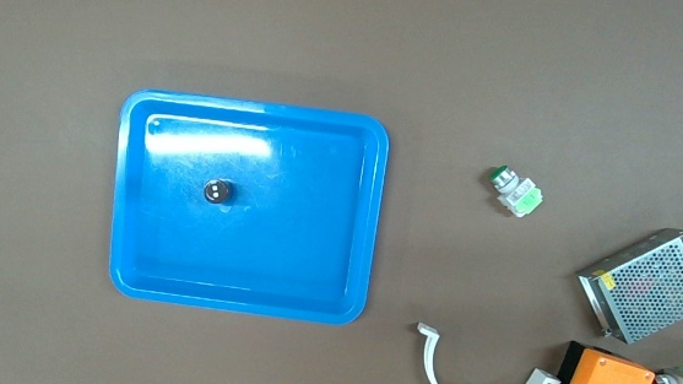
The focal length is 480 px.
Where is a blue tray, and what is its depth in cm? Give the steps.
Pixel: (283, 249)
Edge pixels: (115, 190), (377, 223)
Size in the image = √((377 − 115)² + (223 − 190)²) = 264 px
Physical size ≈ 33.0 cm
Distance from the camera = focal length × physical size / size in the image = 480 × 33.0 / 264 = 60.0 cm
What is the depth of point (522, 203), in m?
0.579
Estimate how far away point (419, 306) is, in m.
0.632
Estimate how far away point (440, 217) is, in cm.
61.5
